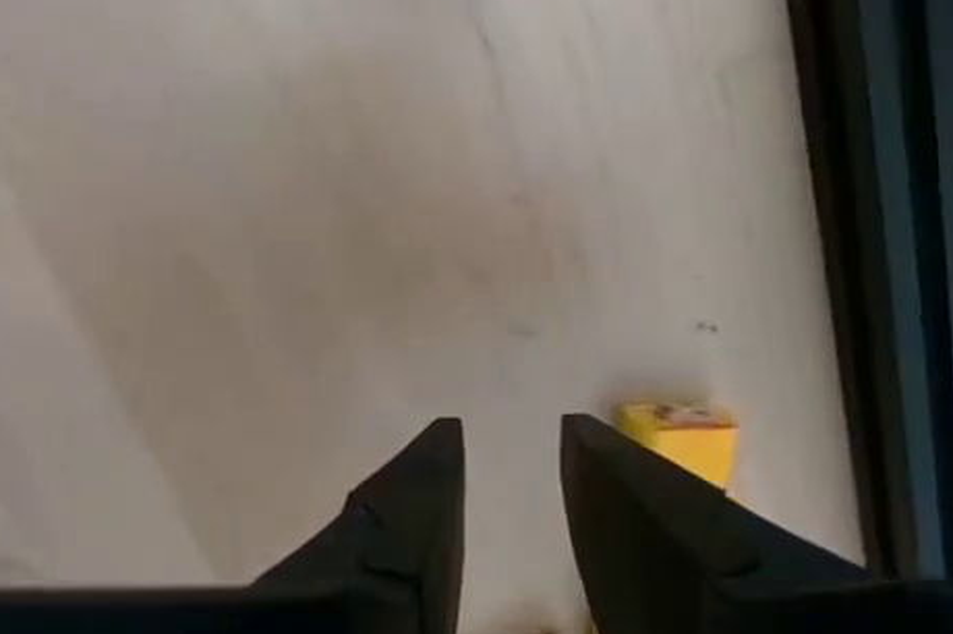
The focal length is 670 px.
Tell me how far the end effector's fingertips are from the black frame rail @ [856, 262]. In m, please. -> 0.094m
